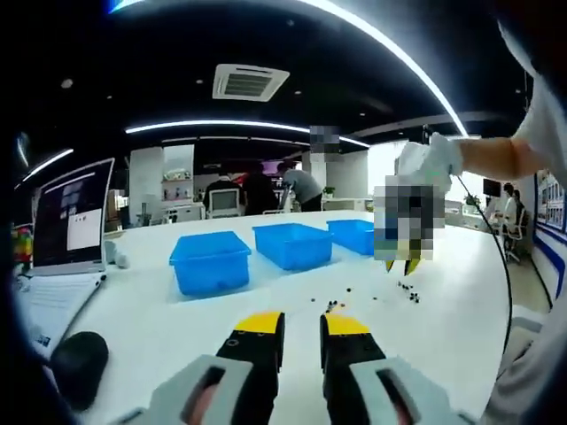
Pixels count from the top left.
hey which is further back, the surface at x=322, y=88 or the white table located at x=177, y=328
surface at x=322, y=88
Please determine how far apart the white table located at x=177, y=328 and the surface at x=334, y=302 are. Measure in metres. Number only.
0.19
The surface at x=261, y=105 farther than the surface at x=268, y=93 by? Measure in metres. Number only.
0.60
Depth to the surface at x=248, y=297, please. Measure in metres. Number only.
0.23
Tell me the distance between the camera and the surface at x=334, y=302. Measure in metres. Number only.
0.22
